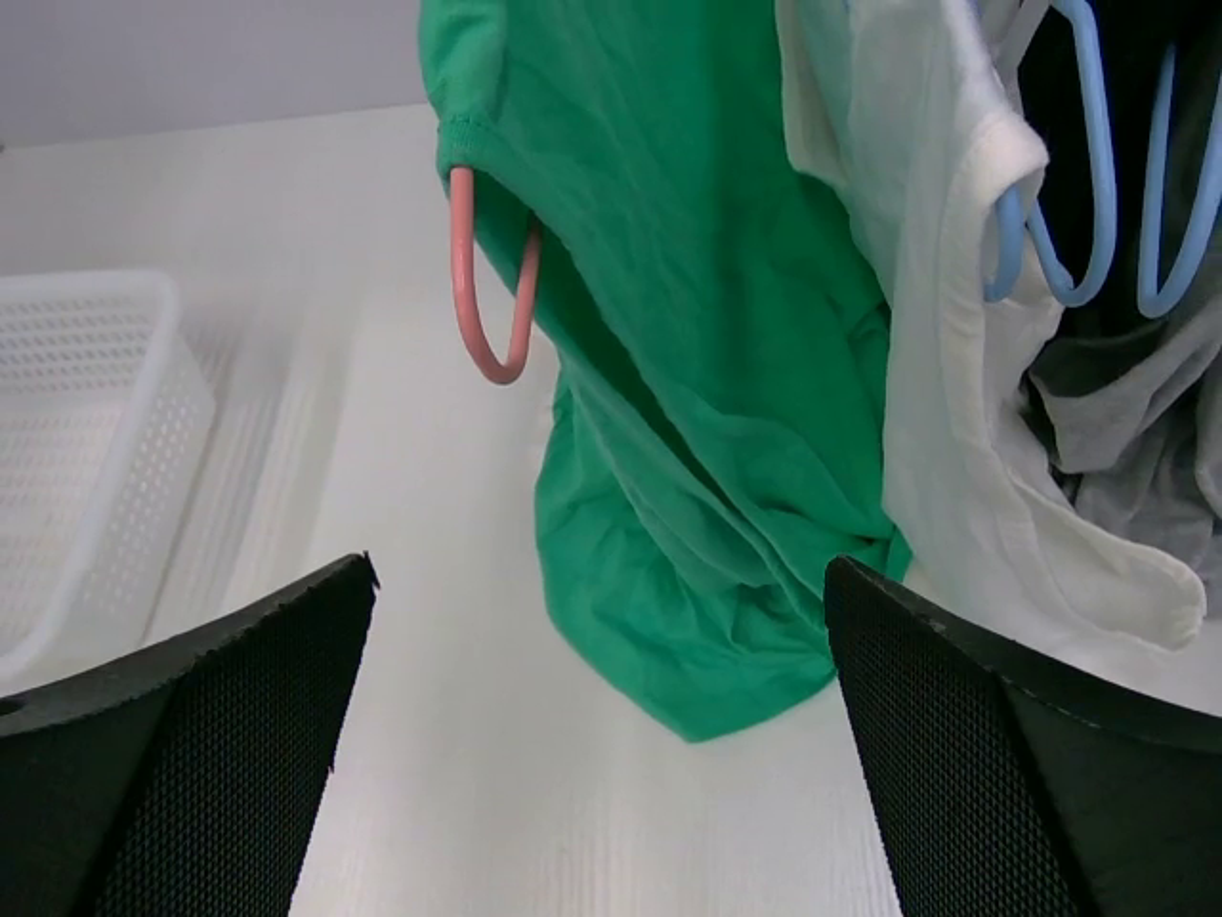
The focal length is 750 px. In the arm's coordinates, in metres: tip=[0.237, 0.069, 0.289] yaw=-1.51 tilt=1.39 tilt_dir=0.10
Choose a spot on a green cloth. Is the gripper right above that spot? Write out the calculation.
Green cloth: at (715, 314)
Going straight down, the gripper lands at: (685, 761)
Gap right in the picture ≈ 0.030 m
Gap up in the picture ≈ 0.164 m
Picture right, in the arm's axes = (cos(yaw), sin(yaw)) = (cos(-1.51), sin(-1.51)) = (0.061, -0.998)
Picture up, in the arm's axes = (-sin(yaw), cos(yaw)) = (0.998, 0.061)
Move = gap right × picture right + gap up × picture up = 0.030 × (0.061, -0.998) + 0.164 × (0.998, 0.061) = (0.166, -0.020) m
Target = tip + move = (0.237, 0.069) + (0.166, -0.020) = (0.403, 0.049) m
Distance to move = √(0.166² + (-0.020)²) = 0.167 m
Lined up (within 0.02 m)? 0.167 ≥ 0.02, so no
